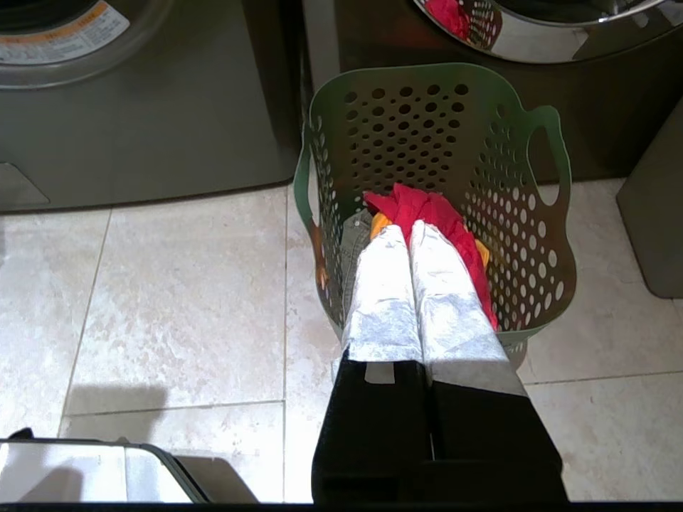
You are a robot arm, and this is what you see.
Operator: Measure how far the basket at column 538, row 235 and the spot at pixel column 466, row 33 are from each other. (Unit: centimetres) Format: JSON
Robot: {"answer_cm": 28.2}
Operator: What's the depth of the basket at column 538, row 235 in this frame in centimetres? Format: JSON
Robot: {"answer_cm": 53.1}
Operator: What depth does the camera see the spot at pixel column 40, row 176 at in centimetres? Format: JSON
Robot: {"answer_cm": 80.5}
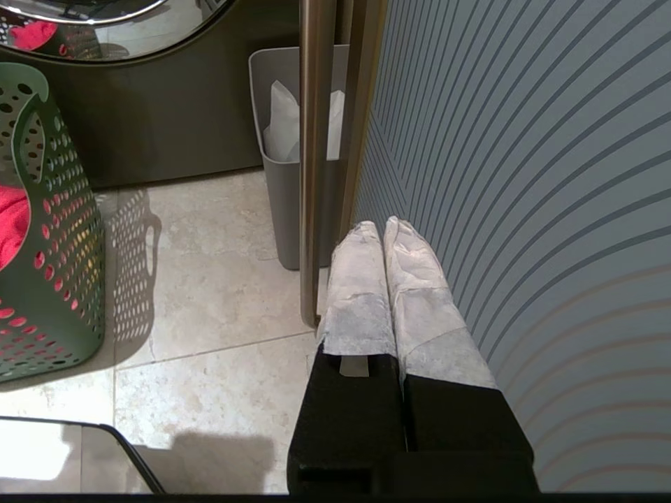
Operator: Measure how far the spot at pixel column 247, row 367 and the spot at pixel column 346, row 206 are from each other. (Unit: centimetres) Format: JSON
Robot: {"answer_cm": 37.6}
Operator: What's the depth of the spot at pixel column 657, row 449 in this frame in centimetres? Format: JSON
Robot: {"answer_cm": 17.9}
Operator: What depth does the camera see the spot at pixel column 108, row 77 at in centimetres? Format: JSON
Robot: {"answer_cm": 71.7}
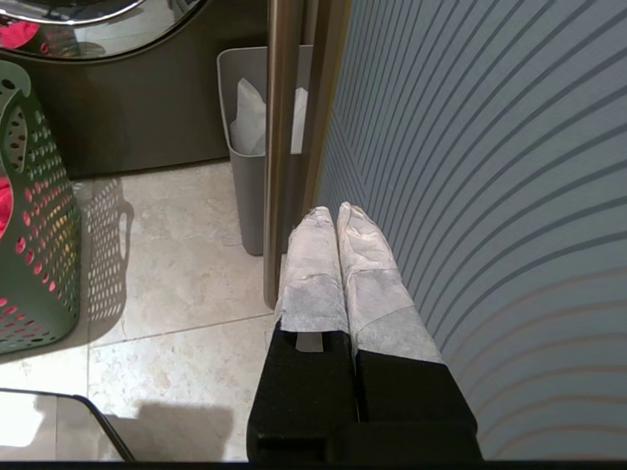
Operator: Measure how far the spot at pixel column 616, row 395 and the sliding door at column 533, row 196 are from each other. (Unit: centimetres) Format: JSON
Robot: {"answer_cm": 9.0}
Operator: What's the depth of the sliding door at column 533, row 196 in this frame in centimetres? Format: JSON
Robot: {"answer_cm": 19.9}
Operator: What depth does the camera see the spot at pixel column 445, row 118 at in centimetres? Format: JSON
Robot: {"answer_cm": 25.2}
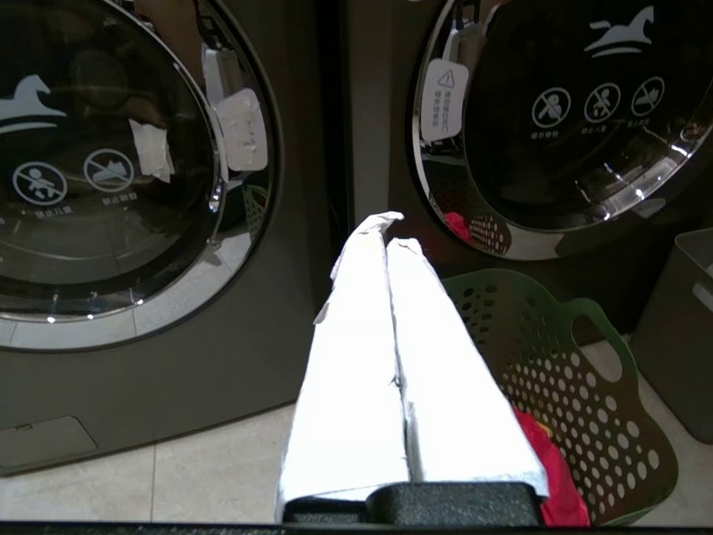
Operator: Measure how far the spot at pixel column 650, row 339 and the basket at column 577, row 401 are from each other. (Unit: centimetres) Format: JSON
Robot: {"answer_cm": 35.2}
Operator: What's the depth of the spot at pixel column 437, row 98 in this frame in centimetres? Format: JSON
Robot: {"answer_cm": 59.5}
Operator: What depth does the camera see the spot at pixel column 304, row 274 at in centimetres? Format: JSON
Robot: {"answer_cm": 75.7}
